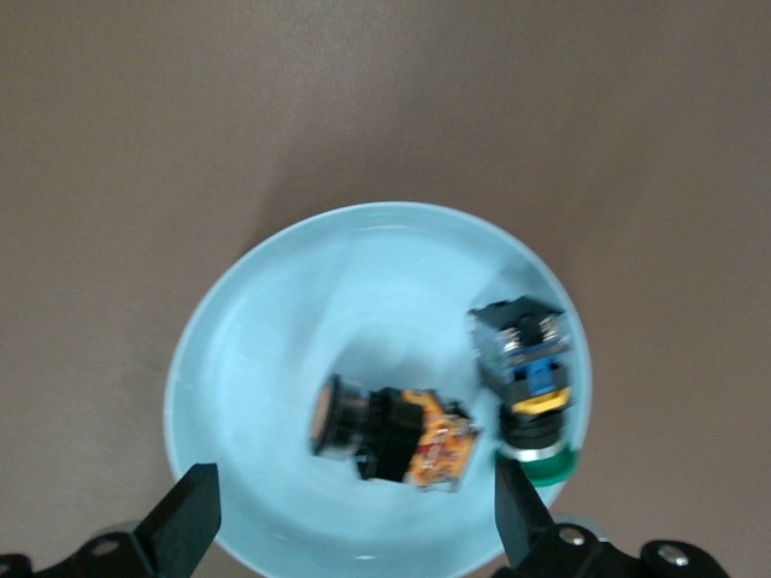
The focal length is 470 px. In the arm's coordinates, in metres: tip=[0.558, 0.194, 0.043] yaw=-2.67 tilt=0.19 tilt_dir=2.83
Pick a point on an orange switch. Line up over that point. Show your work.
Orange switch: pixel (392, 435)
Spot straight below the gripper: (355, 438)
Error right in the picture ≈ 0.015 m
Error up in the picture ≈ -0.001 m
Picture right, in the arm's axes = (cos(yaw), sin(yaw)) = (cos(-2.67), sin(-2.67)) = (-0.891, -0.454)
Picture up, in the arm's axes = (-sin(yaw), cos(yaw)) = (0.454, -0.891)
Move = error right × picture right + error up × picture up = 0.015 × (-0.891, -0.454) + (-0.001) × (0.454, -0.891) = (-0.014, -0.006) m
New position = tip + move = (0.558, 0.194) + (-0.014, -0.006) = (0.544, 0.188) m
Length of the move = √((-0.014)² + (-0.006)²) = 0.015 m
Already lined up (within 0.02 m)? 0.015 < 0.02, so yes
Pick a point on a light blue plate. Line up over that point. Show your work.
Light blue plate: pixel (242, 349)
Spot straight below the gripper: (355, 438)
Error right in the picture ≈ -0.046 m
Error up in the picture ≈ 0.030 m
Picture right, in the arm's axes = (cos(yaw), sin(yaw)) = (cos(-2.67), sin(-2.67)) = (-0.891, -0.454)
Picture up, in the arm's axes = (-sin(yaw), cos(yaw)) = (0.454, -0.891)
Move = error right × picture right + error up × picture up = -0.046 × (-0.891, -0.454) + 0.030 × (0.454, -0.891) = (0.055, -0.006) m
New position = tip + move = (0.558, 0.194) + (0.055, -0.006) = (0.613, 0.188) m
Length of the move = √(0.055² + (-0.006)²) = 0.055 m
Already lined up (within 0.02 m)? 0.055 ≥ 0.02, so no
